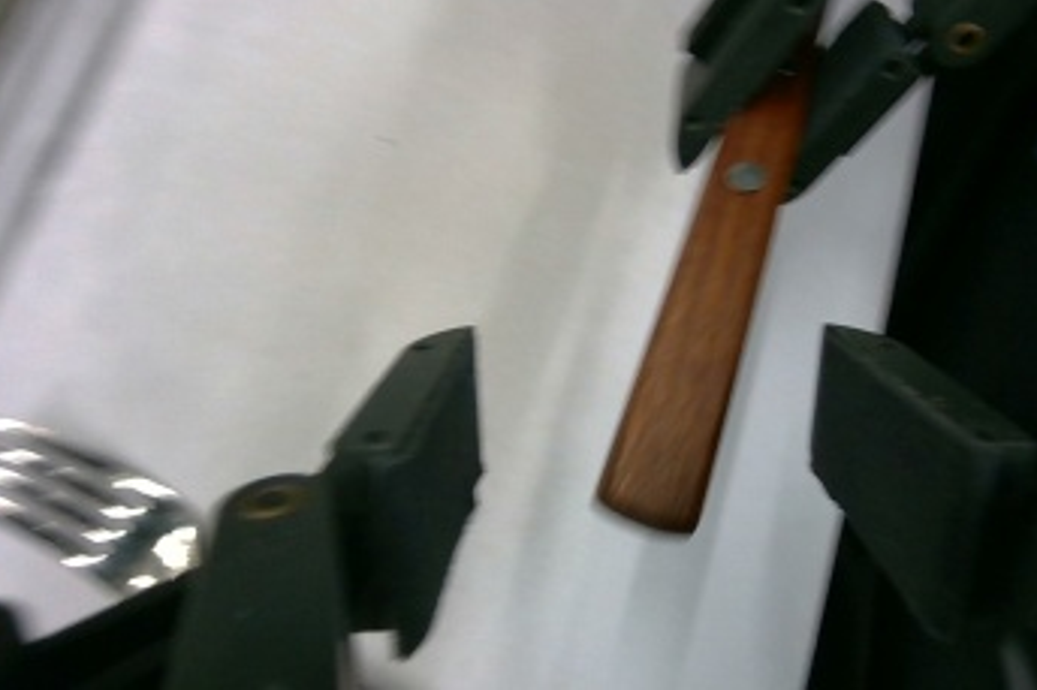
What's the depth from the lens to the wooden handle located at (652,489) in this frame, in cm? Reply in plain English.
10.1 centimetres, roughly.
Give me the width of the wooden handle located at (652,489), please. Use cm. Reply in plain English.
It's about 1.3 centimetres across.
